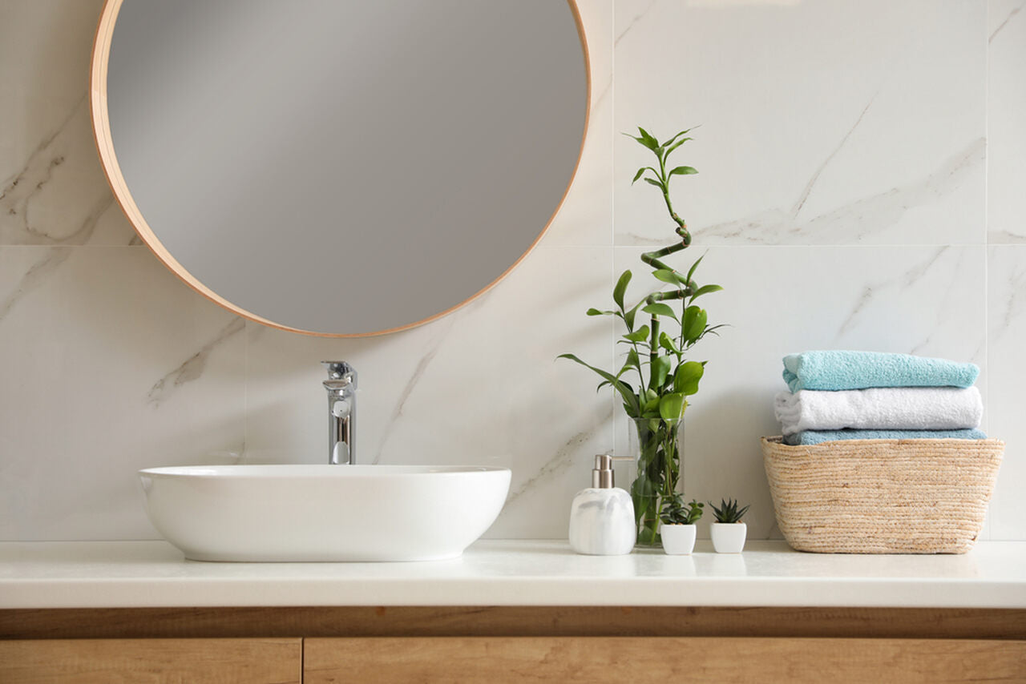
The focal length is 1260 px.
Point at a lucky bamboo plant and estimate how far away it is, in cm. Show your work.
Location: (658, 350)
Edge pixels: (648, 544), (670, 138)
Apparent size = sqrt((670 - 648)**2 + (544 - 138)**2) = 407 px
Real size ~ 64.8 cm
Depth = focal length * real size / apparent size = 1260 * 64.8 / 407 = 200.6 cm
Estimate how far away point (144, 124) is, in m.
2.133
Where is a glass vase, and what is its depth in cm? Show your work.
Location: (654, 472)
Edge pixels: (645, 545), (660, 419)
Apparent size = sqrt((660 - 645)**2 + (545 - 419)**2) = 127 px
Real size ~ 20.1 cm
Depth = focal length * real size / apparent size = 1260 * 20.1 / 127 = 199.4 cm
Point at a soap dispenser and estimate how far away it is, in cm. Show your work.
Location: (603, 515)
Edge pixels: (603, 453), (603, 555)
Apparent size = 555 - 453 = 102 px
Real size ~ 15.3 cm
Depth = focal length * real size / apparent size = 1260 * 15.3 / 102 = 189.0 cm
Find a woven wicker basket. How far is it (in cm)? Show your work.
Location: (882, 494)
Edge pixels: (773, 496), (992, 490)
Apparent size = sqrt((992 - 773)**2 + (496 - 490)**2) = 219 px
Real size ~ 33.7 cm
Depth = focal length * real size / apparent size = 1260 * 33.7 / 219 = 193.9 cm
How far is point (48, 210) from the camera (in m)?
2.155
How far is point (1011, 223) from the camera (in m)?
2.172
